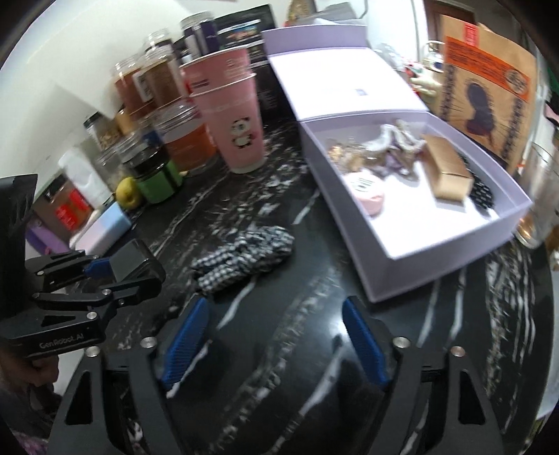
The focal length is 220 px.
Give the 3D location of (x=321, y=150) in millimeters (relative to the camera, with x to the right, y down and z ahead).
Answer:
(45, -86, 195)

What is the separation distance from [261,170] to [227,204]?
7.6 cm

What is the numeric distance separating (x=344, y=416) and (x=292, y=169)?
11.00 inches

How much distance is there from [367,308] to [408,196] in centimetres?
14.2

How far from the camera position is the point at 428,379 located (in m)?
0.059

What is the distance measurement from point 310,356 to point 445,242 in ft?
0.402

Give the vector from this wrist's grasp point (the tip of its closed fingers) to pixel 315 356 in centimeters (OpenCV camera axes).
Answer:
(2.8, 4.8, 0.8)

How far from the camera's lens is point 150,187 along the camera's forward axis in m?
0.277

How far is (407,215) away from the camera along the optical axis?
192mm

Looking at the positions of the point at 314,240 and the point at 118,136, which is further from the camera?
the point at 118,136

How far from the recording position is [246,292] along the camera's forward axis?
18.2 cm

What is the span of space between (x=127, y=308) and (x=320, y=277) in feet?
0.696

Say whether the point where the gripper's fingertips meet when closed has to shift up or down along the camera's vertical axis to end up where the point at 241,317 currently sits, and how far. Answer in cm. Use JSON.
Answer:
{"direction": "down", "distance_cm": 2.8}

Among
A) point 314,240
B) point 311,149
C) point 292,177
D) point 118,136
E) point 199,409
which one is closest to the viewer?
point 199,409

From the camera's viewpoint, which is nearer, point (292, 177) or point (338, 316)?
point (338, 316)

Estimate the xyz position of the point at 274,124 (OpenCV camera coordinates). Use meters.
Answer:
(-0.002, -0.237, 0.402)

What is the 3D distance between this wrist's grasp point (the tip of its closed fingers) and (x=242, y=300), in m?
0.059

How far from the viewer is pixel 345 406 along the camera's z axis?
4.27 inches

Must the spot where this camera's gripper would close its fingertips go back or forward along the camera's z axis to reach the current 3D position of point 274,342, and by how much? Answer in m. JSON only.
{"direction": "forward", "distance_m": 0.021}

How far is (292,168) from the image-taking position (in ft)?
0.929

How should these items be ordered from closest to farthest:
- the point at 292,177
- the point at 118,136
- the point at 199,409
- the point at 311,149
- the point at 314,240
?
the point at 199,409 < the point at 314,240 < the point at 311,149 < the point at 292,177 < the point at 118,136

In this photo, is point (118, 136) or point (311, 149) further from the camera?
point (118, 136)

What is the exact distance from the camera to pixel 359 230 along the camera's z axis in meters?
0.150

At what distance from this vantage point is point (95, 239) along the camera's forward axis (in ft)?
0.805

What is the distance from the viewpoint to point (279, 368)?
0.137 m

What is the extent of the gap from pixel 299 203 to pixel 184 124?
0.212m

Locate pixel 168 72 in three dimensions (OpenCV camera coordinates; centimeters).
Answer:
(-16.1, -25.2, 22.3)
